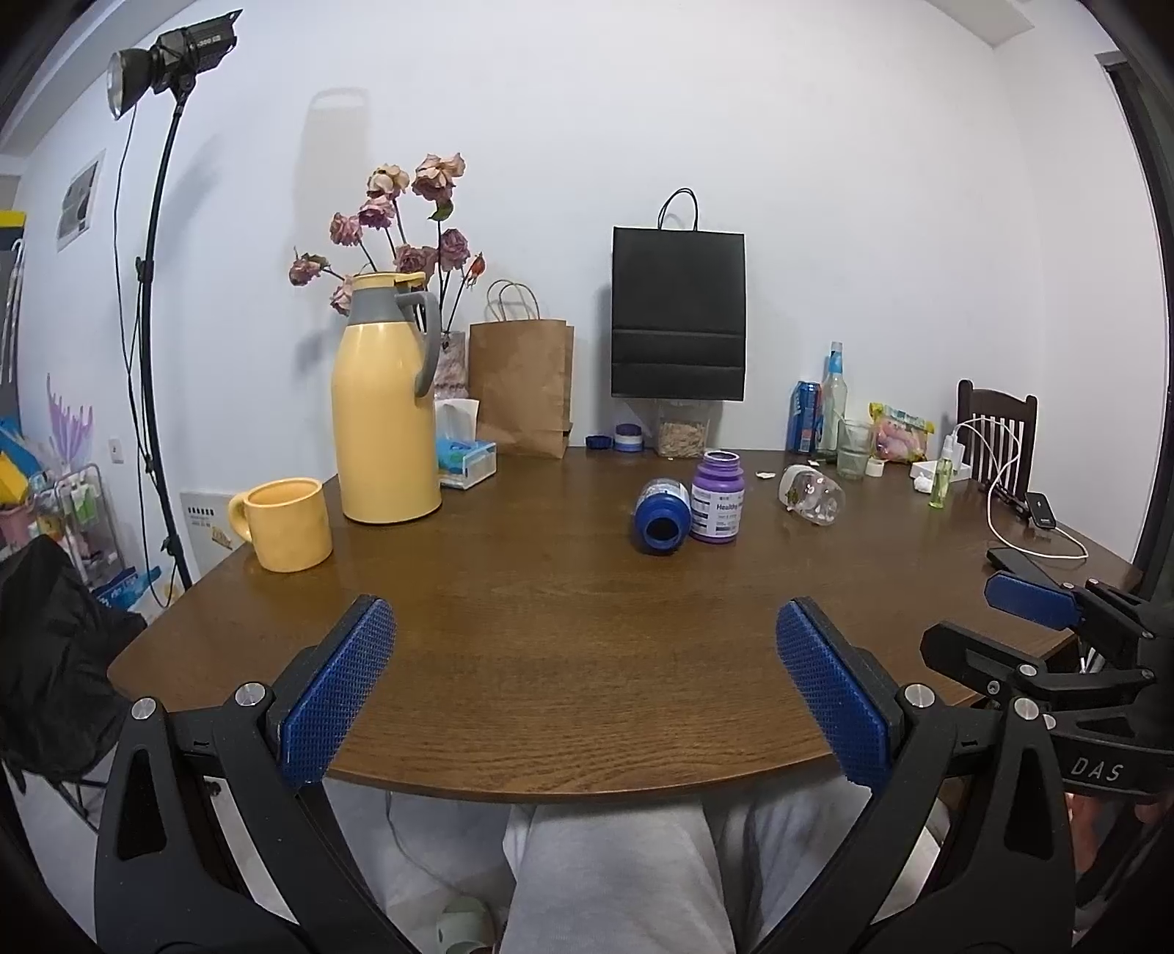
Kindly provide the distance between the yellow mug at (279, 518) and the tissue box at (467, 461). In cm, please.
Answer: 31.8
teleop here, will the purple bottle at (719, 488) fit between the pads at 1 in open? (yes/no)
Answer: No.
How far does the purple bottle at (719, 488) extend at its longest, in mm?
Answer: 108
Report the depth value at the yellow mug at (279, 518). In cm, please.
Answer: 37.5
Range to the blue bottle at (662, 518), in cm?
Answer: 47.4
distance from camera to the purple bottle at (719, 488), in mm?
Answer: 495
